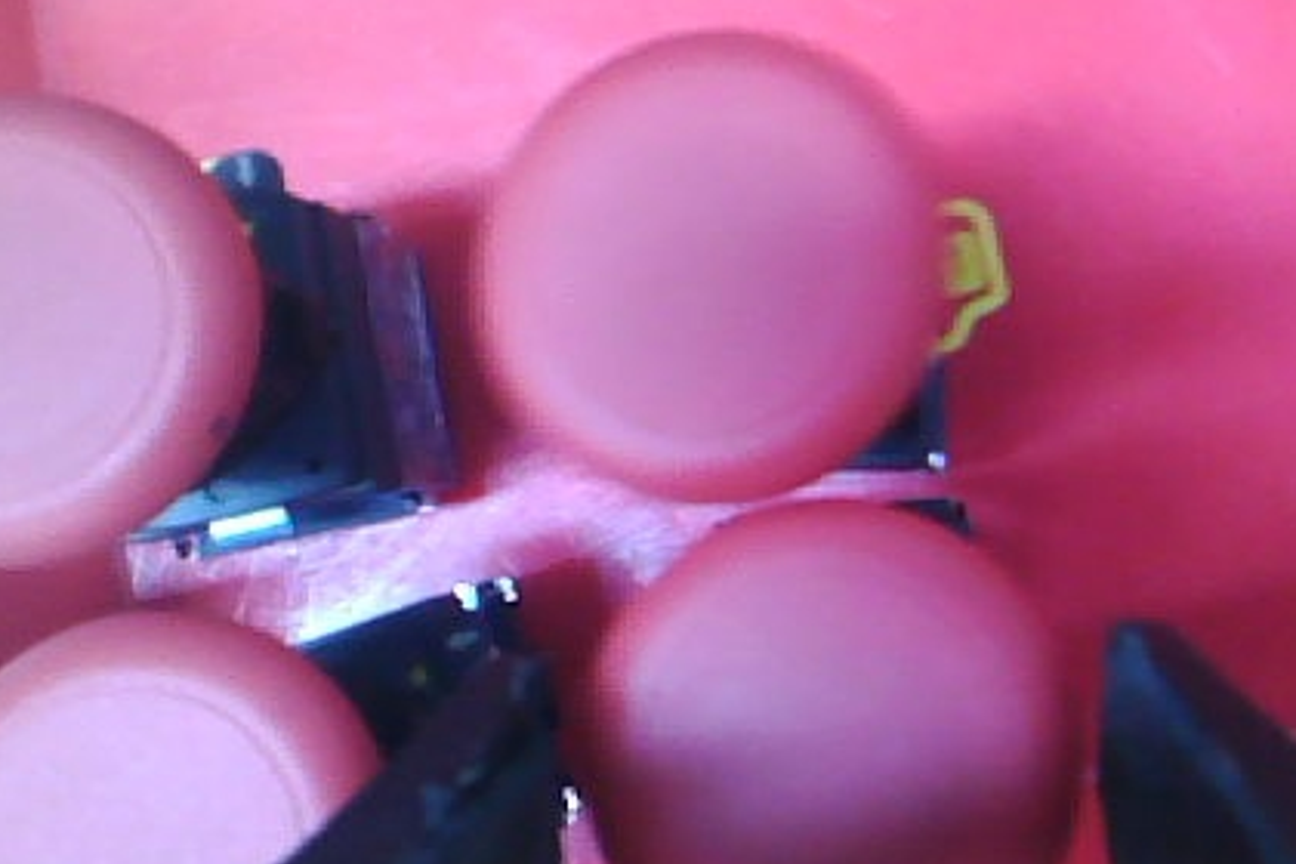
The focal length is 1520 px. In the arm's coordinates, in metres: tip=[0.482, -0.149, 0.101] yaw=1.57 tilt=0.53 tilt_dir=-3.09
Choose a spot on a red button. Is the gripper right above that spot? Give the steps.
Red button: at (840, 751)
Where the gripper would land: (850, 760)
Offset right in the image ≈ -0.001 m
Offset up in the image ≈ 0.001 m
Image right, in the arm's axes = (cos(yaw), sin(yaw)) = (cos(1.57), sin(1.57)) = (0.001, 1.000)
Image up, in the arm's axes = (-sin(yaw), cos(yaw)) = (-1.000, 0.001)
Move = offset right × image right + offset up × image up = -0.001 × (0.001, 1.000) + 0.001 × (-1.000, 0.001) = (-0.001, -0.001) m
Goal = tip + move = (0.482, -0.149) + (-0.001, -0.001) = (0.481, -0.150) m
Distance to move = √((-0.001)² + (-0.001)²) = 0.001 m
Lined up (within 0.02 m)? 0.001 < 0.02, so yes
